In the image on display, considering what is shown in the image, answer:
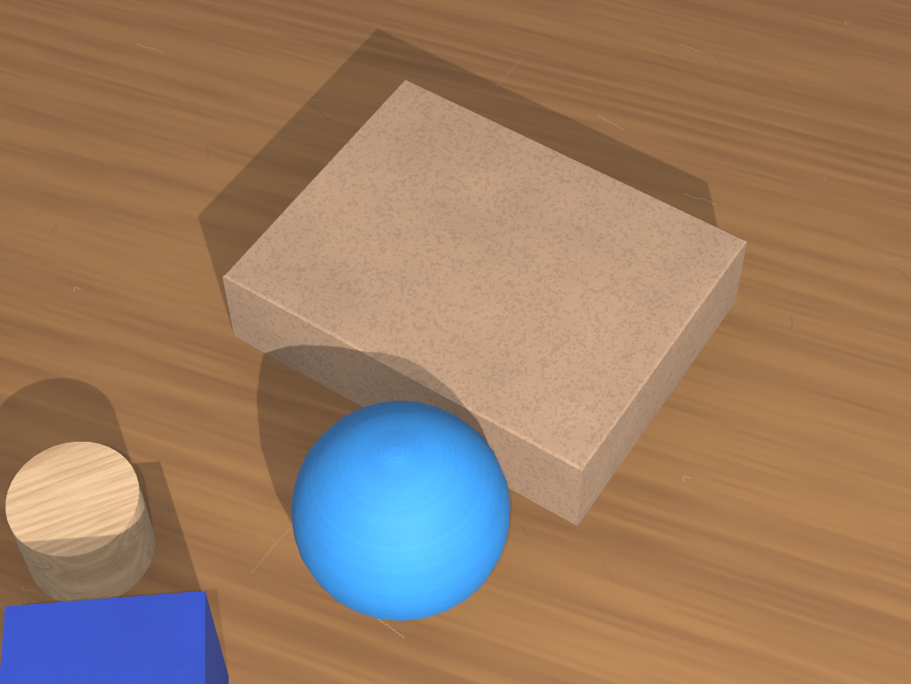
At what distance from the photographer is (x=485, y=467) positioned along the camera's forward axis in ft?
1.706

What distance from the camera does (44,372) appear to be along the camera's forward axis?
0.608 meters

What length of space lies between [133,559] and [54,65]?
9.29 inches

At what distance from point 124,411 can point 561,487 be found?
0.506ft

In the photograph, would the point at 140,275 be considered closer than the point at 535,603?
No

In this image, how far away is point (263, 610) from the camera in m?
0.554

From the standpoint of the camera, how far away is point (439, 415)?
525mm

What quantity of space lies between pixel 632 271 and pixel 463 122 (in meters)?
0.088

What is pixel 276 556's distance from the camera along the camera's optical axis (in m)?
0.565

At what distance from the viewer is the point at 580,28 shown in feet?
2.307

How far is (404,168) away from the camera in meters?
0.614

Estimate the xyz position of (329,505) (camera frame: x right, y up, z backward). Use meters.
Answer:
(-0.037, -0.047, -0.509)

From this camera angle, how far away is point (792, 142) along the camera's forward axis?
26.22 inches

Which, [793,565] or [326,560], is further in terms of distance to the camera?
[793,565]

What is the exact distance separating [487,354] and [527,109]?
5.75 inches

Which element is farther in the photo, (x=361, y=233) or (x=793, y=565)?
(x=361, y=233)

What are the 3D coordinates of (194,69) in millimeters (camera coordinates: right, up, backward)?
(-103, 107, -692)
